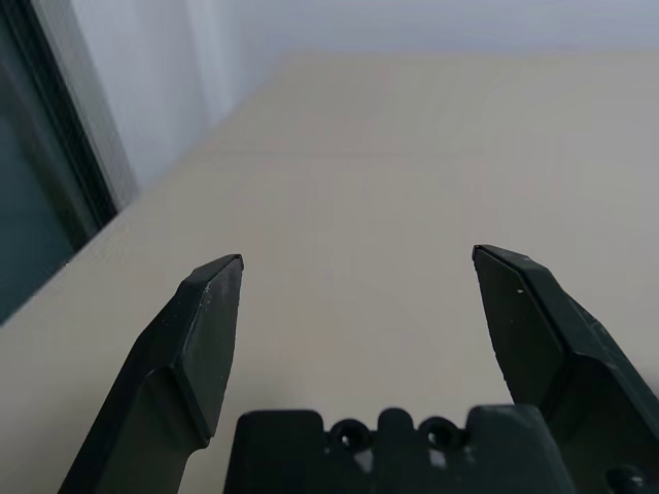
- How far is the point at (573,399) from where the picture was taken in mm?
= 82
- Where along the depth axis is the point at (534,366), counting from the camera in mm?
= 90
- Depth of the point at (179,392) from the viewer in mm?
= 83
